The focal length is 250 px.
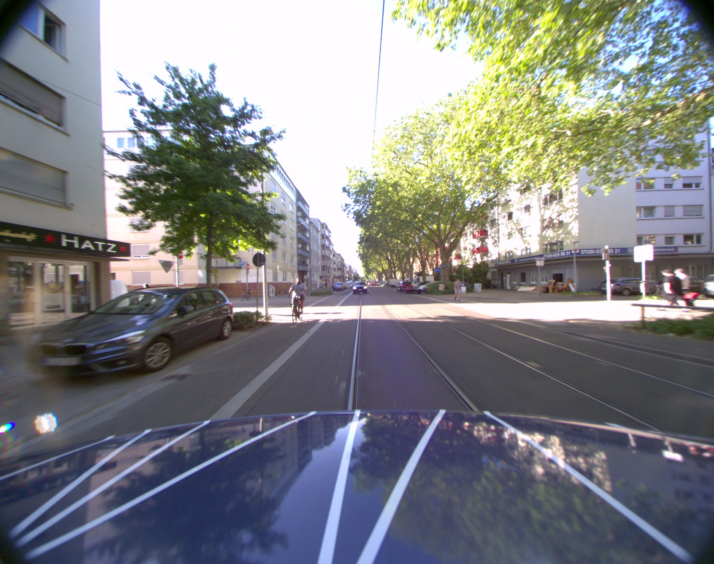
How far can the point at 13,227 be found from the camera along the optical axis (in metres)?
7.78

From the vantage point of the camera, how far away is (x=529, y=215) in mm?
31944

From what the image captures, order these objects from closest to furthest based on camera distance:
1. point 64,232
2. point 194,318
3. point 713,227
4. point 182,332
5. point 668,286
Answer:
point 182,332 < point 194,318 < point 64,232 < point 668,286 < point 713,227

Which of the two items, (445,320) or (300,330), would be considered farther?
(445,320)

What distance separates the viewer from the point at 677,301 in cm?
1033

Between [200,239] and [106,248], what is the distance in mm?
3374

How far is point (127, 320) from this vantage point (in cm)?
485

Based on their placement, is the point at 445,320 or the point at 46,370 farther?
the point at 445,320

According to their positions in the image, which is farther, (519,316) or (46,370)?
(519,316)

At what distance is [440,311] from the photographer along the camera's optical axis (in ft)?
45.3

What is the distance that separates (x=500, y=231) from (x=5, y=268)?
45616 mm

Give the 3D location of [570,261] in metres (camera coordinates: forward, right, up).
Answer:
(24.66, 20.82, 2.30)

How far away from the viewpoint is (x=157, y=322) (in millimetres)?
5019

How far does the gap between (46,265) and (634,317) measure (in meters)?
22.1

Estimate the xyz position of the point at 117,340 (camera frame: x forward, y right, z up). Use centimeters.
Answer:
(425, -408, -95)

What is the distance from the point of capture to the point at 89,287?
10.1 meters

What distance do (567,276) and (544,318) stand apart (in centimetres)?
2029

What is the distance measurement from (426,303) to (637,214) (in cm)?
2499

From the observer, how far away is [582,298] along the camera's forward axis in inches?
790

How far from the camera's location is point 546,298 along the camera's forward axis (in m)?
20.7

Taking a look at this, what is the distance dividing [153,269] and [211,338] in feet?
84.7

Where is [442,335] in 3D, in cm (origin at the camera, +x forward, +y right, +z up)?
(777, 260, -155)

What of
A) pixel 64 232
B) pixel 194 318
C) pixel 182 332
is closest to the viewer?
pixel 182 332
